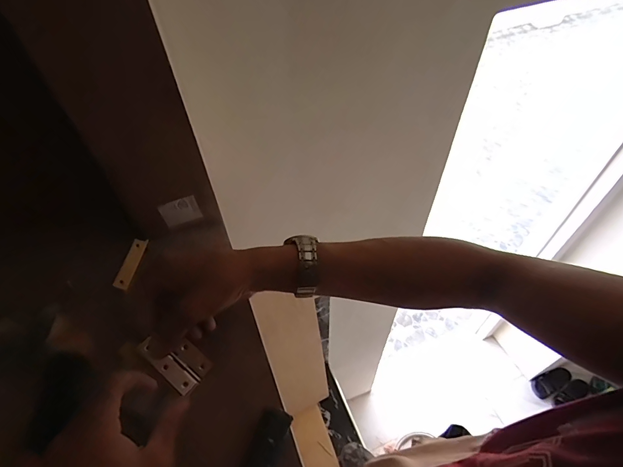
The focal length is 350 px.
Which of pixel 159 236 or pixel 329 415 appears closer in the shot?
pixel 159 236

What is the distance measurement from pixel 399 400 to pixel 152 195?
6.514 ft

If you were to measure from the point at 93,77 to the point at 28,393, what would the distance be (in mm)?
304

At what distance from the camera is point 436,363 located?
78.74 inches

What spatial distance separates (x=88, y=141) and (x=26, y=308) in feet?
0.695

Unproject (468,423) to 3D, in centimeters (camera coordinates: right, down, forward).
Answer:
(83.8, 102.0, 189.8)

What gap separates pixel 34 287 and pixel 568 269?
0.569 metres

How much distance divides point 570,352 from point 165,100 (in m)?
0.427

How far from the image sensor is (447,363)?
6.527 feet

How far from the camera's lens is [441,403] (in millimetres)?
1987

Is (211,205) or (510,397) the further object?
(510,397)

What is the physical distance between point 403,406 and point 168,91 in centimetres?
210.0

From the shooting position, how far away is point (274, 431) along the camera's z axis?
0.992 ft

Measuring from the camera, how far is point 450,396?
198.3cm

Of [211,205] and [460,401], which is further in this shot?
[460,401]

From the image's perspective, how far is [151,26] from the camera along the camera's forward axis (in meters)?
0.299

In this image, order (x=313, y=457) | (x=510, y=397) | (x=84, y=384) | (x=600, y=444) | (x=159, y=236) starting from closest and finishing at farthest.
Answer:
1. (x=600, y=444)
2. (x=84, y=384)
3. (x=159, y=236)
4. (x=313, y=457)
5. (x=510, y=397)

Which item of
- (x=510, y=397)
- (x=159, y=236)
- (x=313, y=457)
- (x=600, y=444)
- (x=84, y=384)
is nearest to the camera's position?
(x=600, y=444)

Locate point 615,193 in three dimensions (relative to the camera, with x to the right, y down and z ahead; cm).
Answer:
(105.3, -14.0, 122.9)

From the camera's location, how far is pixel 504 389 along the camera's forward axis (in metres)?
1.881

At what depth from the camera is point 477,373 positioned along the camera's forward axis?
76.85 inches

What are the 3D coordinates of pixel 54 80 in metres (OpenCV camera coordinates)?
(-0.221, -0.131, 0.304)

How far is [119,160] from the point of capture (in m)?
0.378
